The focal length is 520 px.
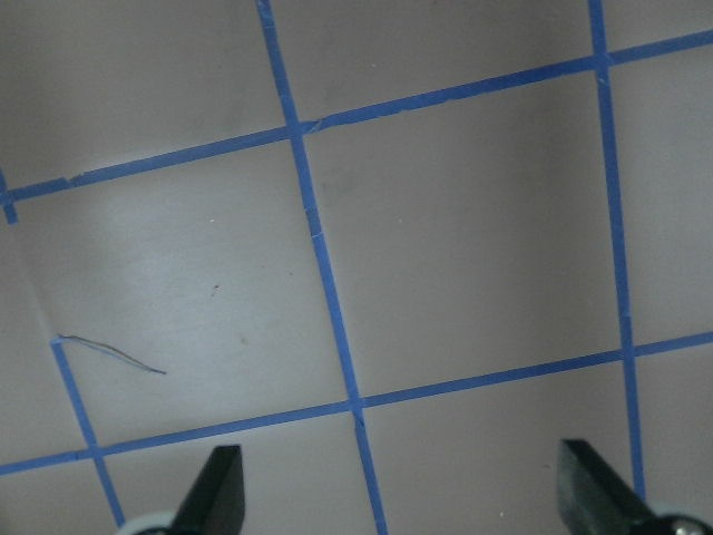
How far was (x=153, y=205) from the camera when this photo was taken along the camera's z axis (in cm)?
42.3

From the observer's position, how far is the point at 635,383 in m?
0.451

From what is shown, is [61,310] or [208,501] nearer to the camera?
[208,501]

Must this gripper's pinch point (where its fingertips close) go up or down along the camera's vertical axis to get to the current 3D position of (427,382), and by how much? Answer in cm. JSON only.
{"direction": "down", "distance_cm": 4.4}

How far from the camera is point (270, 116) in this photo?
40.4 centimetres

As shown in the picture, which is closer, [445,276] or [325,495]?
[445,276]

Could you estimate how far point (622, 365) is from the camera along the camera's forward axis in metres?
0.447

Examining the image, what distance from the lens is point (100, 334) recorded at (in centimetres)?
45.1

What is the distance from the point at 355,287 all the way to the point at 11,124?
11.99 inches

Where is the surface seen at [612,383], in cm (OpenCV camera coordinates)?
(22.1, 10.2, 45.2)

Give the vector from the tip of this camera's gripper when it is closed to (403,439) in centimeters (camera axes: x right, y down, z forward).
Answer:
(2.9, 9.8, 30.9)

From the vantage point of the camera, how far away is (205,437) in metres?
0.474

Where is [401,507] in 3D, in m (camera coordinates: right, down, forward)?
(0.040, 0.226, 0.487)

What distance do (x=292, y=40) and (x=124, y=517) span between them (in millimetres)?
460

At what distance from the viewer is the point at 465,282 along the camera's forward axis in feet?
1.421

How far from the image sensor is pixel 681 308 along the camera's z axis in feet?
1.424

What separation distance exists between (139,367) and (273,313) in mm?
131

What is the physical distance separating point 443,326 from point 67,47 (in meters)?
0.371

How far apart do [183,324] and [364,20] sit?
0.288 metres

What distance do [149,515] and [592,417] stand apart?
422 millimetres

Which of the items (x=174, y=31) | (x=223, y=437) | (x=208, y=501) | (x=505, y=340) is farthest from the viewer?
(x=223, y=437)

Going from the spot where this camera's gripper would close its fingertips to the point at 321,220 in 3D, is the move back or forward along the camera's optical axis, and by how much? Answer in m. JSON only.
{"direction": "forward", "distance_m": 0.263}

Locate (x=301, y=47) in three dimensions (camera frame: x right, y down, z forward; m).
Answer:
(-0.043, -0.167, 0.392)

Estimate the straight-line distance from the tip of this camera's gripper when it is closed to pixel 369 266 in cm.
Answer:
27.8

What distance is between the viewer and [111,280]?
439mm

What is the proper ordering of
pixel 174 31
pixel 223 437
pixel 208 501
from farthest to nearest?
pixel 223 437, pixel 174 31, pixel 208 501

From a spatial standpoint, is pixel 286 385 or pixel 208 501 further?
pixel 286 385
